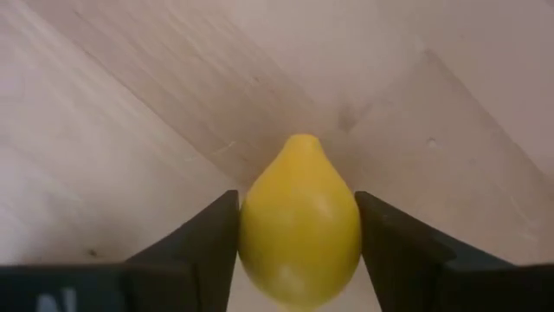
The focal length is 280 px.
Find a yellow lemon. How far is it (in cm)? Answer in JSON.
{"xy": [300, 230], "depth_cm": 8.5}
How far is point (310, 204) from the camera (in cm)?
8.7
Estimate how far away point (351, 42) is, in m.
0.117
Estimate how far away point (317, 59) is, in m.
0.117
